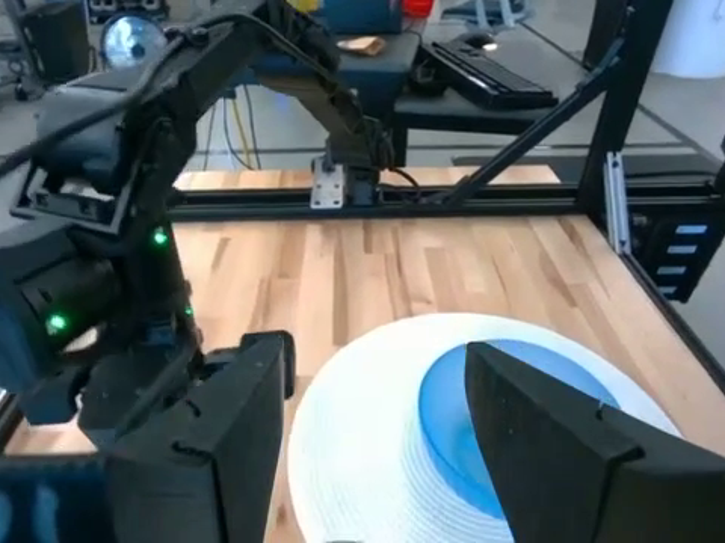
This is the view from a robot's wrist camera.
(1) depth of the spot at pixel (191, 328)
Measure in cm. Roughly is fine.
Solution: 33 cm
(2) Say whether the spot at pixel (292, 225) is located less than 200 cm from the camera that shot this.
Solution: yes
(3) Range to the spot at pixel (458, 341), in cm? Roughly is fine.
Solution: 57 cm
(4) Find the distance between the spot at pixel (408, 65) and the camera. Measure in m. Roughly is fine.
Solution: 1.01 m
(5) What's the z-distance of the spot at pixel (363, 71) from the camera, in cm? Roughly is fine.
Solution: 99 cm
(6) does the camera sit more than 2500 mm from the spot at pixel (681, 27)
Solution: yes
